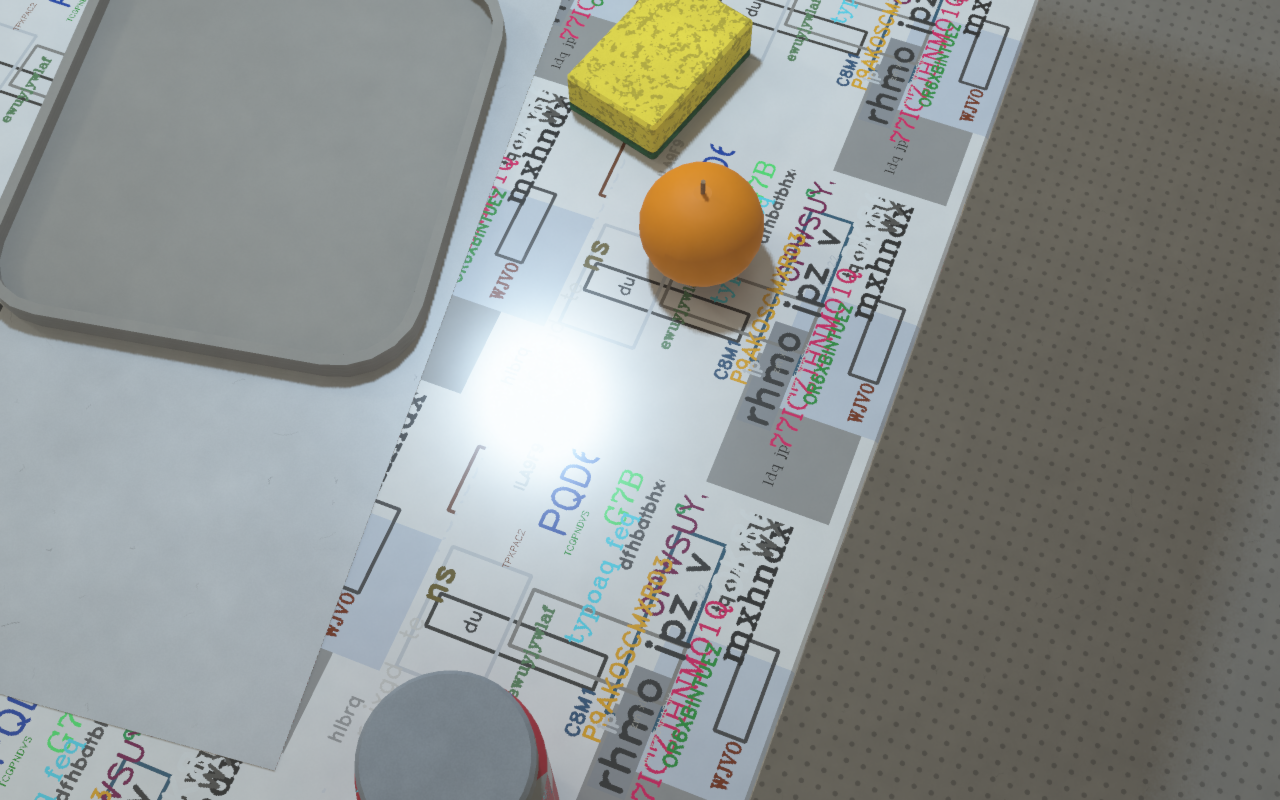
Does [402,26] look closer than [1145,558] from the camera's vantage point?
Yes

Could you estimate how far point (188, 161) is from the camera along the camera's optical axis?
2.970 feet

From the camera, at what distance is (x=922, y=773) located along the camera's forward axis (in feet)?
4.921

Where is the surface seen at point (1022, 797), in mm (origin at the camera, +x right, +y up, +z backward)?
(359, -373, -1489)

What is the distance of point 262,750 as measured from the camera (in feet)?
2.494

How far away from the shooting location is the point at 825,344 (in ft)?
2.800

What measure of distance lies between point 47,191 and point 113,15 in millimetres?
127

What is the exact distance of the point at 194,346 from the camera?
84.7 cm

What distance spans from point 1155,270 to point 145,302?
3.964ft

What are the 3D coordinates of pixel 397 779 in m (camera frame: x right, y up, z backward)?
(-0.094, -0.148, -0.619)

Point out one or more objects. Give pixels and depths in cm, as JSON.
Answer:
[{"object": "sponge", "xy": [659, 69], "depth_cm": 89.6}]

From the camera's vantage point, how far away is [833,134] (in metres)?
0.913

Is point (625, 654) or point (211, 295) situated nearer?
point (625, 654)

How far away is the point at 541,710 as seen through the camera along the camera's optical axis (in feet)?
2.519

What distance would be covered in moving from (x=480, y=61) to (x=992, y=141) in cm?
101.4

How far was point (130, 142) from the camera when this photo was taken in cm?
91.2

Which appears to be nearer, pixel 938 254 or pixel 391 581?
pixel 391 581

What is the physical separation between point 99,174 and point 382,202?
16.4cm
